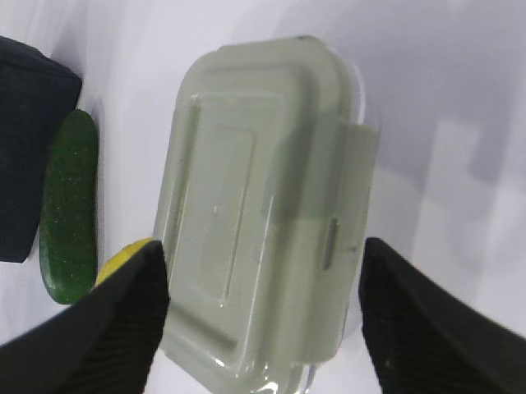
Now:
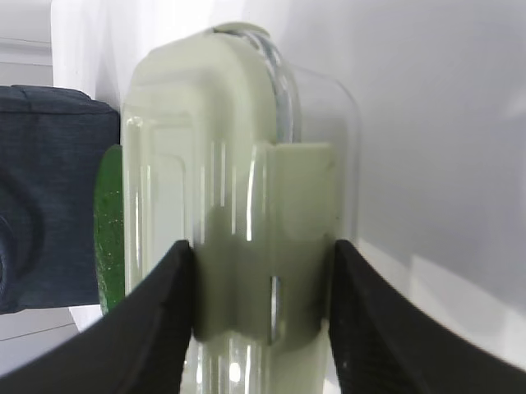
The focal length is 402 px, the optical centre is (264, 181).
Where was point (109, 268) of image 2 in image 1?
[56, 220]
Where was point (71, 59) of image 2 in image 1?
[23, 14]
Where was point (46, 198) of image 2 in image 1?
out of view
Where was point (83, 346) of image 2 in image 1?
on the gripper
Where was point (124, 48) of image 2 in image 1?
[104, 24]
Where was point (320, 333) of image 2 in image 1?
moved
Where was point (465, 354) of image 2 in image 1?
on the gripper
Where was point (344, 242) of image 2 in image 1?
on the gripper
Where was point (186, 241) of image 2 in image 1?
moved
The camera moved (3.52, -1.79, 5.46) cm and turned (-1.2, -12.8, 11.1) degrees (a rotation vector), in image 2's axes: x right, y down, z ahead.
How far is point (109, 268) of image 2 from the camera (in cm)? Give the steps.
Same point in image 1: (56, 220)
Lens distortion: small
Without the rotation = (56, 220) rotated by (1.2, 12.8, -11.1) degrees = (169, 237)
Disparity in x = 169 - 109 = 60 px
Pixels from centre = 169 - 264 = -95 px
Depth = (focal length * move right - pixels from centre * move ahead) / disparity = (402 * 3.52 - (-95) * 5.46) / 60 = (1415.04 - (-518.7)) / 60 = 1933.74 / 60 = 32.2 cm
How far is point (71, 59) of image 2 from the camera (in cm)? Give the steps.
Same point in image 1: (23, 14)
Lens distortion: small
Without the rotation = (23, 14) rotated by (1.2, 12.8, -11.1) degrees = (106, 59)
Disparity in x = 106 - 71 = 35 px
Pixels from centre = 106 - 264 = -158 px
Depth = (focal length * move right - pixels from centre * move ahead) / disparity = (402 * 3.52 - (-158) * 5.46) / 35 = (1415.04 - (-862.68)) / 35 = 2277.72 / 35 = 65.1 cm
